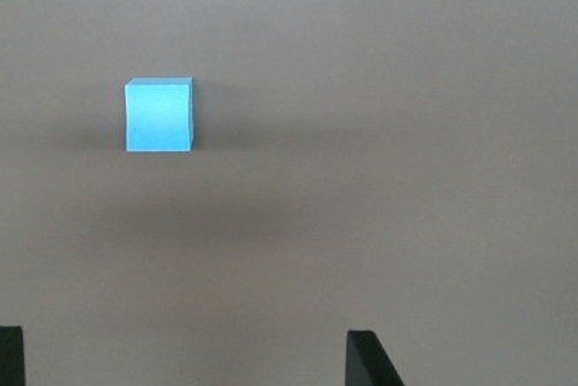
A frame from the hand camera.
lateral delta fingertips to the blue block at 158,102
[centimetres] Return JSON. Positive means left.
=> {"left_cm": 4.7}
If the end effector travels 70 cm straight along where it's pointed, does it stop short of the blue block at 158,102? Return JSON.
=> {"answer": false}
